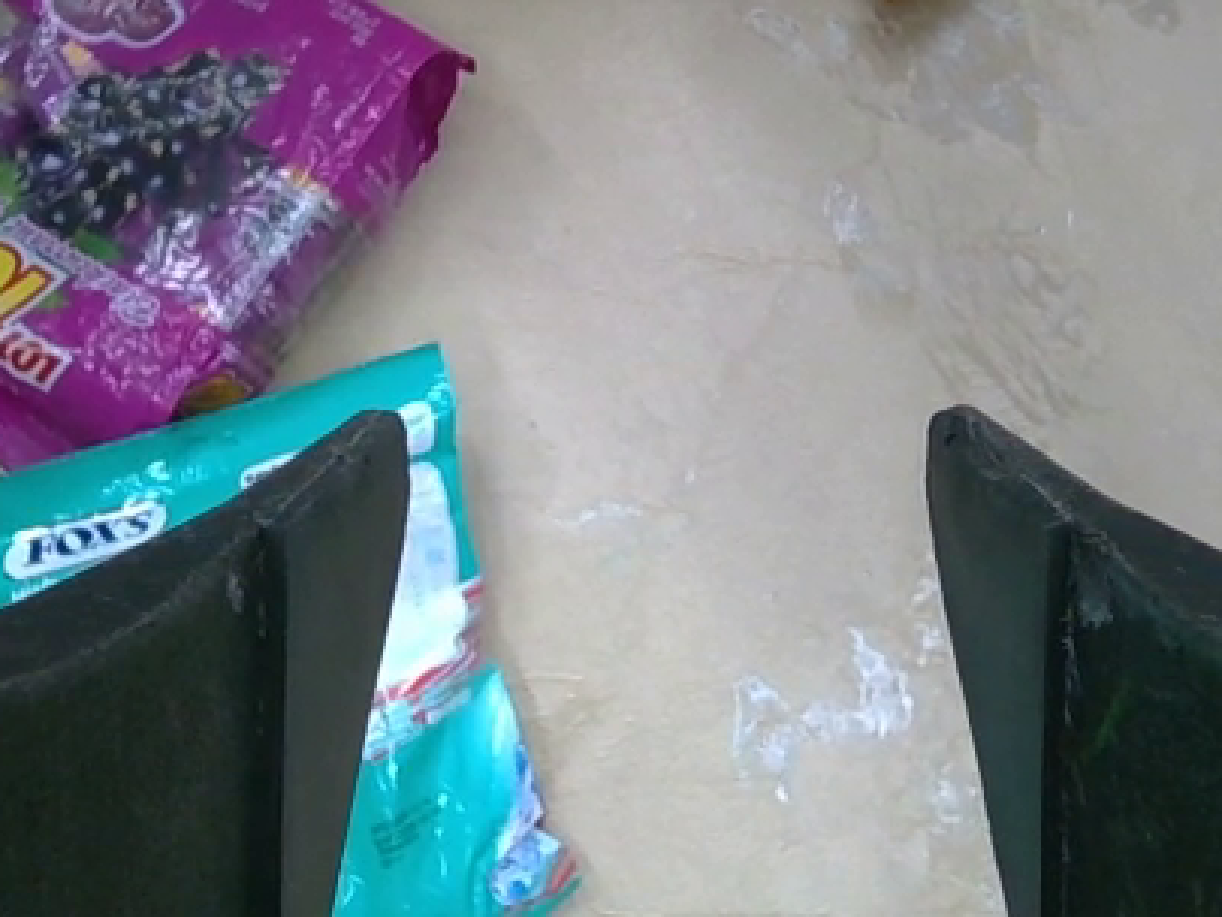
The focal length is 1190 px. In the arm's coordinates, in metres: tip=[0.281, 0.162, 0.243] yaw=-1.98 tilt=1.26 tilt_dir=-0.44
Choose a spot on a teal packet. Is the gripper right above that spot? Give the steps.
Teal packet: at (451, 864)
Going straight down, the gripper lands at: (594, 624)
Gap right in the image ~ -0.038 m
Gap up in the image ~ -0.066 m
Image right, in the arm's axes = (cos(yaw), sin(yaw)) = (cos(-1.98), sin(-1.98)) = (-0.398, -0.917)
Image up, in the arm's axes = (-sin(yaw), cos(yaw)) = (0.917, -0.398)
Move = gap right * image right + gap up * image up = -0.038 * (-0.398, -0.917) + (-0.066) * (0.917, -0.398) = (-0.045, 0.061) m
New position = tip + move = (0.281, 0.162) + (-0.045, 0.061) = (0.236, 0.223) m
Distance to move = sqrt((-0.045)**2 + 0.061**2) = 0.076 m
Lined up (within 0.02 m)? 0.076 >= 0.02, so no
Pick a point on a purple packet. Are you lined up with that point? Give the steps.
Purple packet: at (82, 215)
Going straight down, the gripper lands at: (594, 624)
Gap right in the image ~ -0.150 m
Gap up in the image ~ 0.105 m
Image right, in the arm's axes = (cos(yaw), sin(yaw)) = (cos(-1.98), sin(-1.98)) = (-0.398, -0.917)
Image up, in the arm's axes = (-sin(yaw), cos(yaw)) = (0.917, -0.398)
Move = gap right * image right + gap up * image up = -0.150 * (-0.398, -0.917) + 0.105 * (0.917, -0.398) = (0.156, 0.096) m
New position = tip + move = (0.281, 0.162) + (0.156, 0.096) = (0.437, 0.258) m
Distance to move = sqrt(0.156**2 + 0.096**2) = 0.183 m
Lined up (within 0.02 m)? 0.183 >= 0.02, so no
